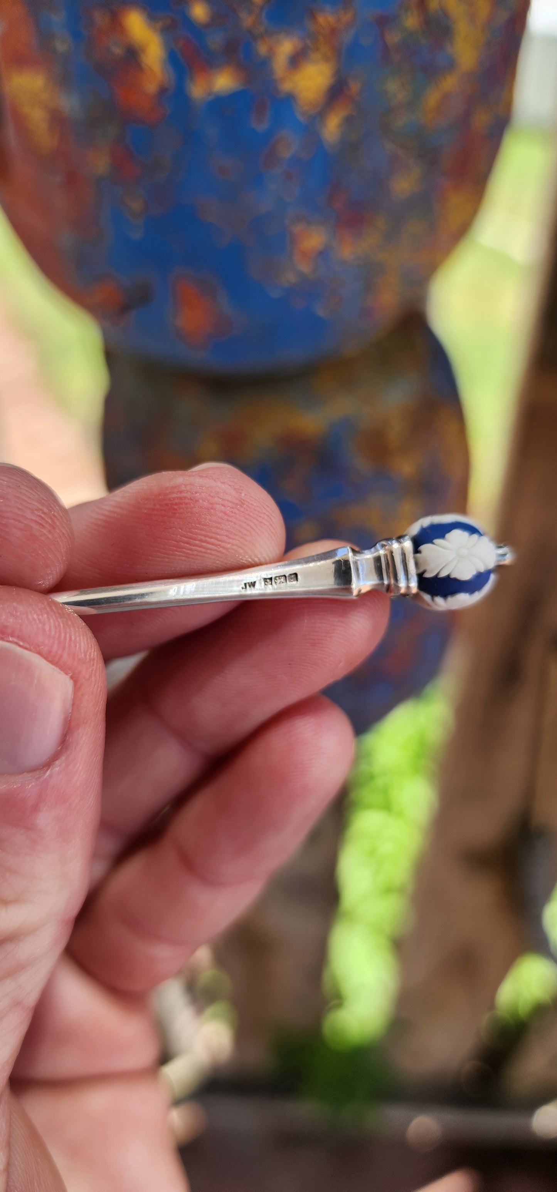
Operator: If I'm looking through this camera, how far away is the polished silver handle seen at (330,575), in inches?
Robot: 5.5 in.
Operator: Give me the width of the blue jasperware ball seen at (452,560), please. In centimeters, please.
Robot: 1.0 cm.
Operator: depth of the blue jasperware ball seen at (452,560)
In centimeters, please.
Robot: 14.1 cm.
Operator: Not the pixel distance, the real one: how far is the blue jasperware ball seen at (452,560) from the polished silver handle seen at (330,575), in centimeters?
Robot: 1.3 cm.
